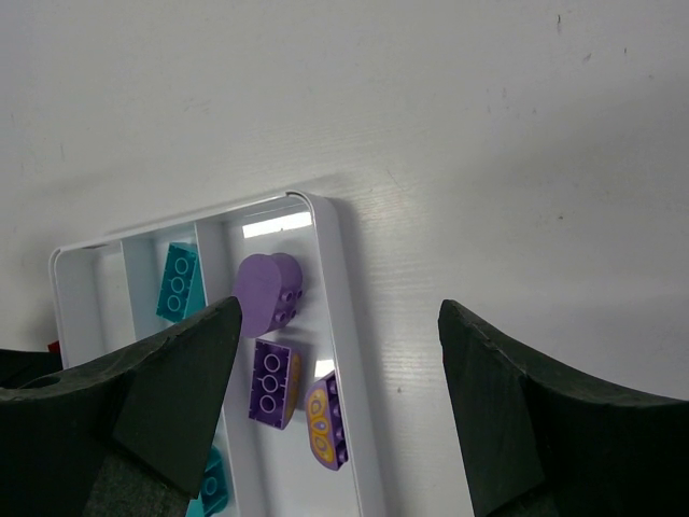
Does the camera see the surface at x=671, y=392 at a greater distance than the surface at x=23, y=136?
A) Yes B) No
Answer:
B) No
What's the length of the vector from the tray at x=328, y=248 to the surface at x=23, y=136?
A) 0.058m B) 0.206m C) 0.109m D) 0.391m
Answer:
D) 0.391m
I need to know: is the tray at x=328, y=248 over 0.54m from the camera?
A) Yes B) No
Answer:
B) No
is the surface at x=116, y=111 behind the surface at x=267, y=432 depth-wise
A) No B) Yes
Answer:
B) Yes
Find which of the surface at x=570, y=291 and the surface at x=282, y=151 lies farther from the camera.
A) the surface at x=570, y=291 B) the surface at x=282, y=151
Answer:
B) the surface at x=282, y=151
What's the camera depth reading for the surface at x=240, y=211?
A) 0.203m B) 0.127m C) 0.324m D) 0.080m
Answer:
C) 0.324m
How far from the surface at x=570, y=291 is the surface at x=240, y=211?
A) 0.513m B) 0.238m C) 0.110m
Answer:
B) 0.238m
